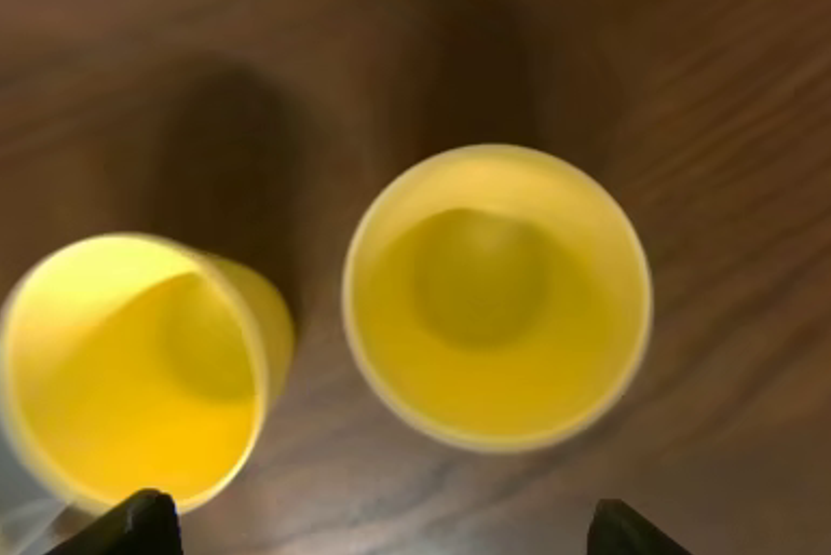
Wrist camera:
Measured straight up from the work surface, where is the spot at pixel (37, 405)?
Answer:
~7.8 centimeters.
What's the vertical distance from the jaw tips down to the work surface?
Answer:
~17.0 centimeters.
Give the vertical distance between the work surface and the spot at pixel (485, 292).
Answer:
~0.0 centimeters.
